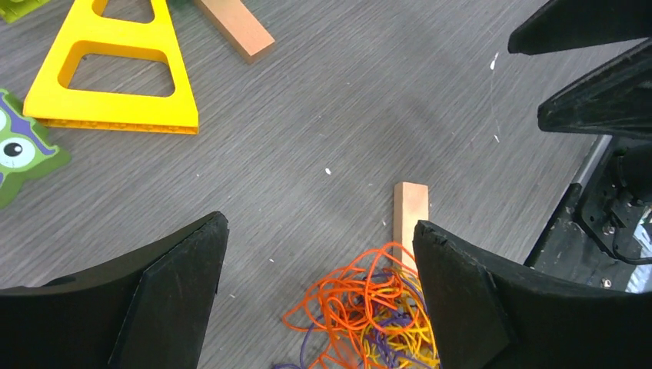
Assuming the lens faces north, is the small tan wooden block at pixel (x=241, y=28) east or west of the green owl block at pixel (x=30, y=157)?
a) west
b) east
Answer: b)
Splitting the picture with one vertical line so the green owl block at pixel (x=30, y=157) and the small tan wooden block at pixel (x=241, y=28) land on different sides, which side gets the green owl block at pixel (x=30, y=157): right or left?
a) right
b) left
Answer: b)
